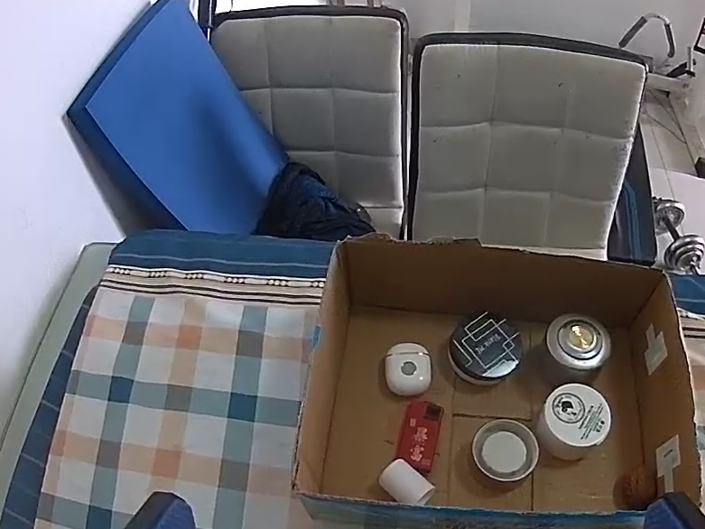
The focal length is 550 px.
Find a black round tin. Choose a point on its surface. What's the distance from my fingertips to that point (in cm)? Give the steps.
Where the fingertips would meet: at (414, 477), depth ≈ 13.1 cm
Black round tin: at (485, 347), depth ≈ 56.7 cm
Forward = object depth − fingertip depth = 56.7 − 13.1 = 43.6 cm
Right of the fingertips ≈ 7.2 cm
Down from the fingertips ≈ -2.0 cm
Distance = √(forward² + right² + down²) = √(43.6² + 7.2² + (-2.0)²) = 44.2 cm
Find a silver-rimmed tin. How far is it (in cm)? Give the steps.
Pixel: (505, 448)
Edge pixels: (471, 451), (538, 451)
Size in the image = 538 − 471 = 67 px
Real size ≈ 6.5 cm
Depth = focal length × real size / size in the image = 550 × 6.5 / 67 = 53.4 cm
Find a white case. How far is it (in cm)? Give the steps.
Pixel: (408, 368)
Edge pixels: (406, 343), (409, 397)
Size in the image = √((409 − 406)² + (397 − 343)²) = 54 px
Real size ≈ 5.6 cm
Depth = focal length × real size / size in the image = 550 × 5.6 / 54 = 57.0 cm
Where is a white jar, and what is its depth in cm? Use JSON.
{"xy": [577, 418], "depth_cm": 51.4}
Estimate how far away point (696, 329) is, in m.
0.613
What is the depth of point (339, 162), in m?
1.077
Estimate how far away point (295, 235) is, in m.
0.999
